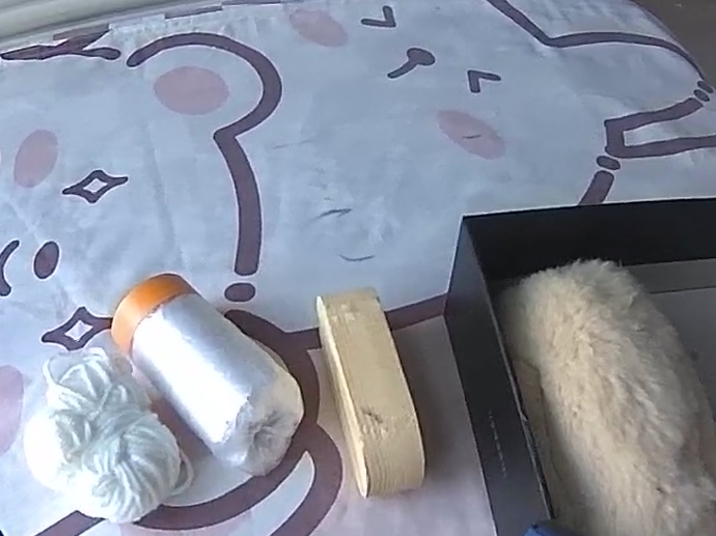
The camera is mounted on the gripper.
Input: If every pixel's x is replaced by image width minus x, does the orange cap near <148, 302> then sit to the right or left of the wooden block near <370, 406>?
A) right
B) left
Output: A)
Input: Viewing this image upside down (turned, not mirrored), which side of the orange cap near <148, 302> is the cream furry toy near <614, 391> on, left or right?
A) left
B) right
Output: A)
Input: To bring the white yarn ball near <101, 448> horizontally closer to the wooden block near <370, 406>, is moving it leftward in the image the wrong way?
A) no
B) yes
Output: B)
Input: If the column index for the cream furry toy near <614, 391> were accidentally copied from the white yarn ball near <101, 448>, would it be too small or too large, with columns numbered left to right?
A) too small
B) too large
Output: A)
